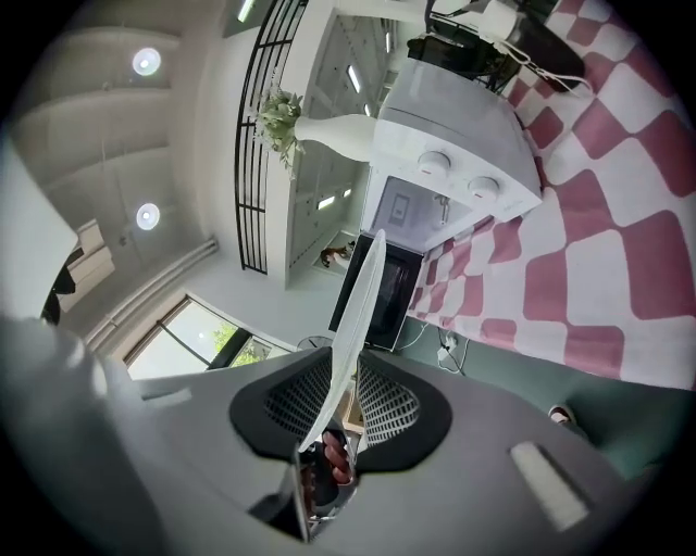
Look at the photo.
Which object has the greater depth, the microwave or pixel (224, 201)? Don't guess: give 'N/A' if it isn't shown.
Pixel (224, 201)
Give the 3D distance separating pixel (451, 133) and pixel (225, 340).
3.7 meters
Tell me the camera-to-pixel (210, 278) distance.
3.0 meters
